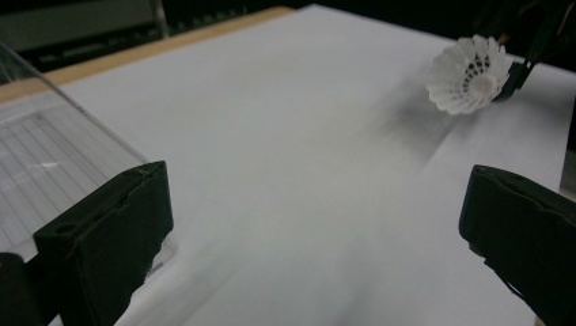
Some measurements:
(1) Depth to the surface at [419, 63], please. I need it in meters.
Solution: Approximately 0.458 m.
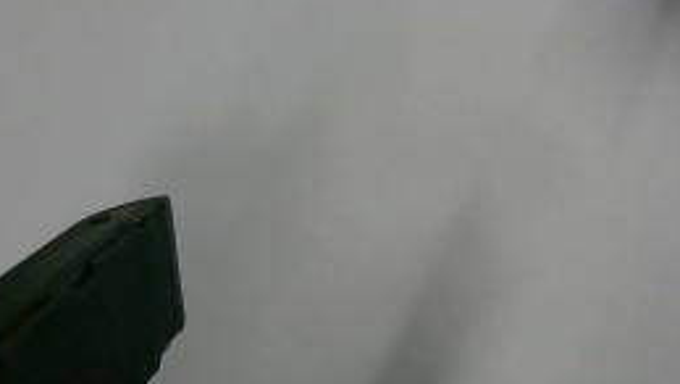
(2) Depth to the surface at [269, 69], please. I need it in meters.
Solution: Approximately 0.230 m.
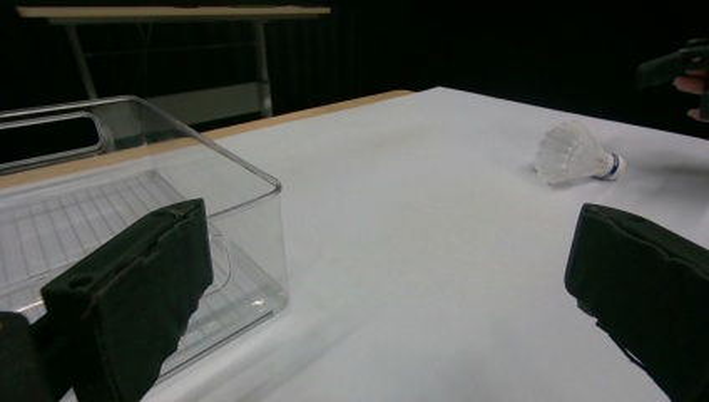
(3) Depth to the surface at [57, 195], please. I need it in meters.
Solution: Approximately 0.326 m.
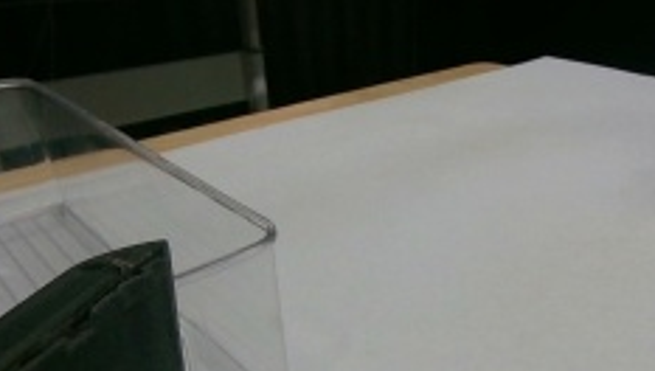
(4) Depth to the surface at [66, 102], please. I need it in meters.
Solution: Approximately 0.320 m.
